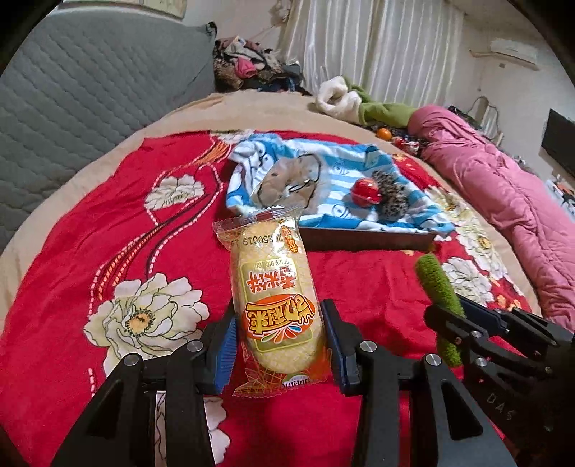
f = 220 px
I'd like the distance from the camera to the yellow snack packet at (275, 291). 10.0 cm.
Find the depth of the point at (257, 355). 8.9 cm.
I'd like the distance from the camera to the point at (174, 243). 23.8 cm.
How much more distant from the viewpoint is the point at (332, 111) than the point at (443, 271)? 78.0 cm.
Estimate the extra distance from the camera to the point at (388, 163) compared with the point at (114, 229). 17.0 cm.
